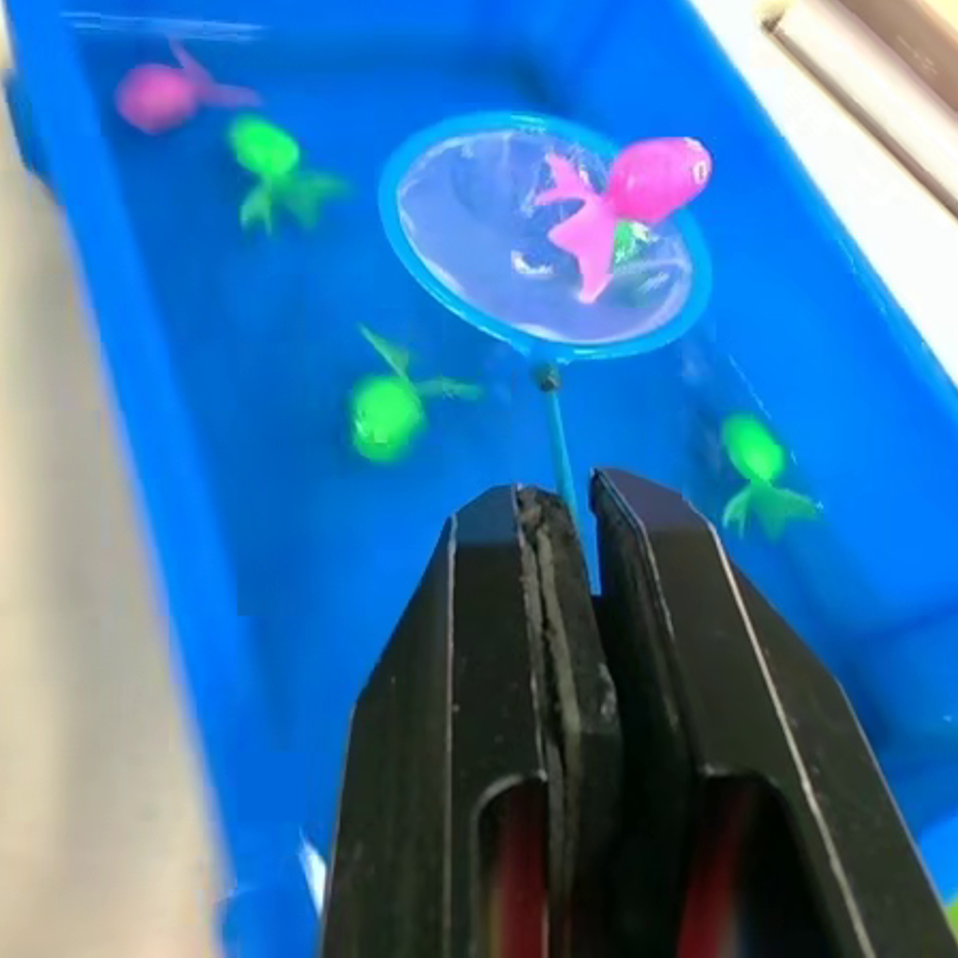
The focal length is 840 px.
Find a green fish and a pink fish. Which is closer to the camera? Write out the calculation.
Green fish: at (755, 454), depth ≈ 24.5 cm
Pink fish: at (655, 176), depth ≈ 18.8 cm
Compare the depths: 18.8 < 24.5
Answer: pink fish
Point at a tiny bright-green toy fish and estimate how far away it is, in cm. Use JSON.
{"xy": [266, 150], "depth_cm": 23.3}
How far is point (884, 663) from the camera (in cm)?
22.8
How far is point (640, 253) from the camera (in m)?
0.19
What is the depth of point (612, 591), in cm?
7.3
